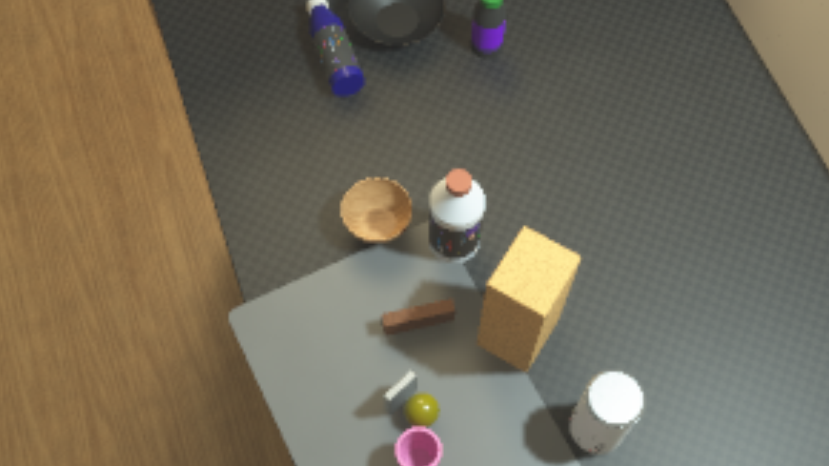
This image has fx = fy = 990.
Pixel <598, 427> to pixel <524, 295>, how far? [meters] 0.170 m
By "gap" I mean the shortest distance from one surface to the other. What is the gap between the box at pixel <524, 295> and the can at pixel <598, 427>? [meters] 0.073 m
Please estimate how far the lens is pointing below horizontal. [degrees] 63 degrees
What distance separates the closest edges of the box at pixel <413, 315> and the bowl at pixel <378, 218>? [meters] 0.092 m
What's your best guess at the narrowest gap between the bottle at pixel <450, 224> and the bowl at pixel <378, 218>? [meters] 0.023 m
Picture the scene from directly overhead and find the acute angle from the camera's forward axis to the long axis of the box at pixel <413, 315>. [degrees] 76 degrees
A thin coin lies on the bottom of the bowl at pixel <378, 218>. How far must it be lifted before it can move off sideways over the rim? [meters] 0.037 m
